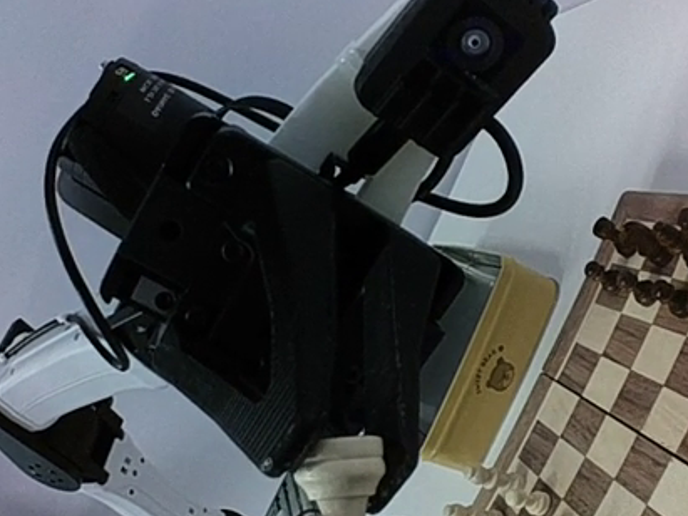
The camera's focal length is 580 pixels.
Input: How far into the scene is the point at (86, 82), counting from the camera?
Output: Looking through the camera, the point at (86, 82) is about 27.1 in away.
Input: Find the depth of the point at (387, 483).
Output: Along the camera's viewing axis, the point at (387, 483) is 3.7 in out.
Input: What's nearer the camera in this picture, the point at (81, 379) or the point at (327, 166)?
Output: Of the two, the point at (81, 379) and the point at (327, 166), the one nearest the camera is the point at (327, 166).
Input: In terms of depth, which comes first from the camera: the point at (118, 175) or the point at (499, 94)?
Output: Depth-wise, of the point at (118, 175) and the point at (499, 94), the nearer is the point at (499, 94).
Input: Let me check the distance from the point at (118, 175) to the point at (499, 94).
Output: Between the point at (118, 175) and the point at (499, 94), the distance is 5.9 in.
